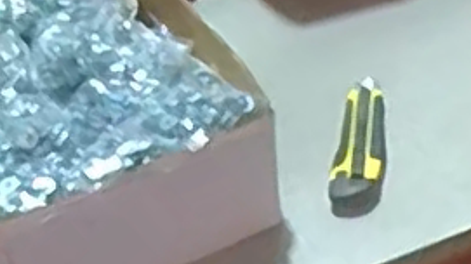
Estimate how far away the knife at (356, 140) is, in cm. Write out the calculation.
Edges: (375, 83), (347, 219)
Physical span parallel to the image plane ~ 11.5 cm
Span in pixels = sqrt((375 - 347)**2 + (219 - 83)**2) = 139 px
Focal length ~ 1000 px
Distance = focal length * physical span / span in pixels = 1000 * 11.5 / 139 = 82.7 cm
